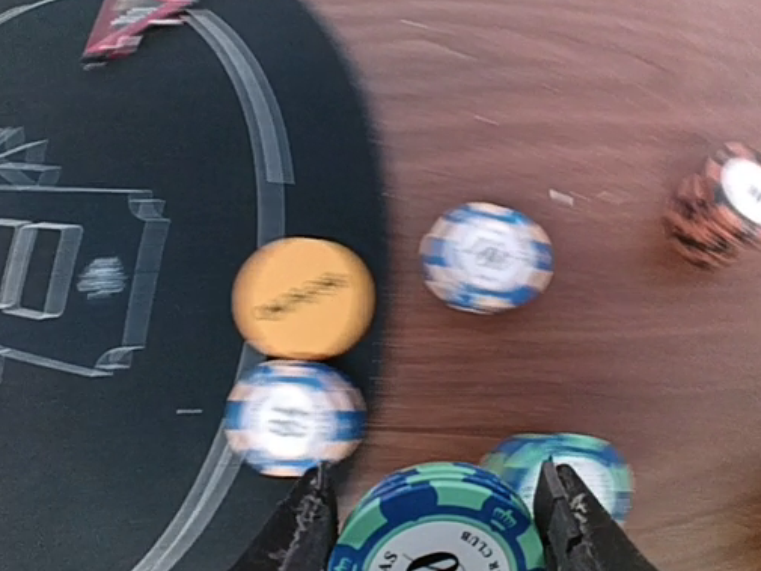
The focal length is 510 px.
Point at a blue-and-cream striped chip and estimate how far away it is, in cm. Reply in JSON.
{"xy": [487, 255], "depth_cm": 18.9}
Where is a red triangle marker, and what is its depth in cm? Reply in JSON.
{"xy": [134, 6], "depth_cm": 24.9}
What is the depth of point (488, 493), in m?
0.082
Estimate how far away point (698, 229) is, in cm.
19.0
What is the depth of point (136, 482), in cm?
16.4
